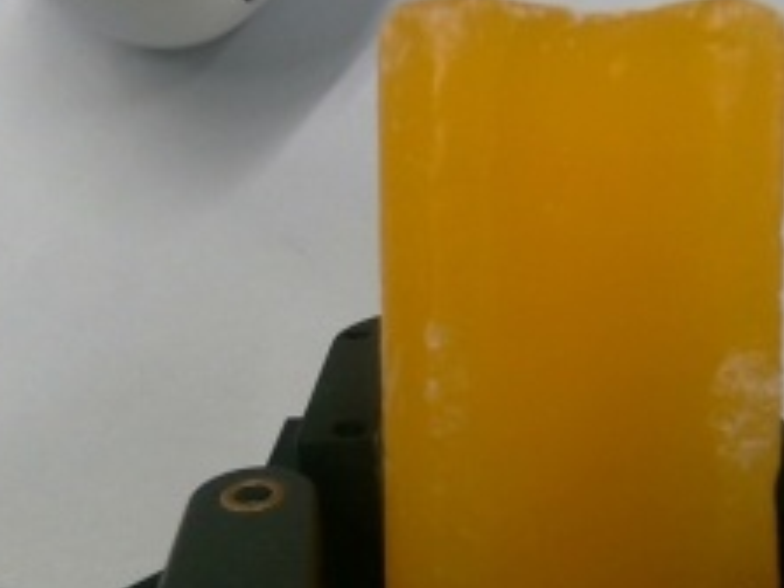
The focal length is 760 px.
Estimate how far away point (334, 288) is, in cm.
21.5
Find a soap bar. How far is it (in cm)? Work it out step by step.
Location: (582, 127)
Opposite edges: (386, 407), (778, 407)
Apparent span = 778 − 386 = 392 px
Physical span ≈ 3.7 cm
Depth = focal length × physical span ÷ apparent span = 760 × 3.7 ÷ 392 = 7.2 cm
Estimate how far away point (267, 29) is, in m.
0.230
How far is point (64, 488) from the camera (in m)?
0.202
